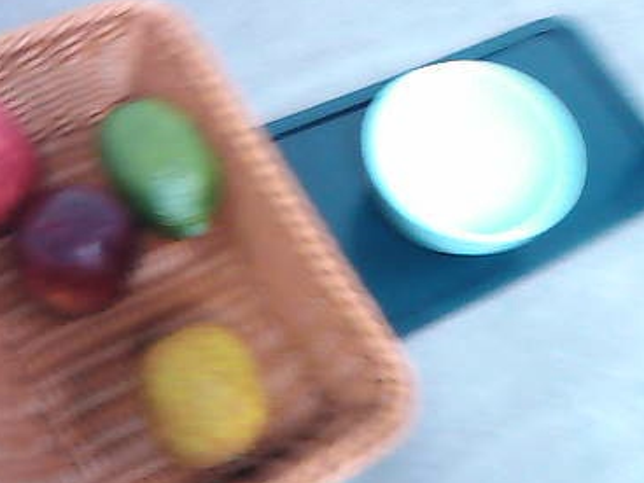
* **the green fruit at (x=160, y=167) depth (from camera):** 40.7 centimetres
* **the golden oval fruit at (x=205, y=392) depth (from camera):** 37.3 centimetres
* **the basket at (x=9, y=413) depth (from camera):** 38.6 centimetres
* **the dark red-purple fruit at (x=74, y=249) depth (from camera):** 37.9 centimetres
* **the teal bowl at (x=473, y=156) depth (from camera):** 50.6 centimetres
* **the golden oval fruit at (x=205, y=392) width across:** 5.5 centimetres
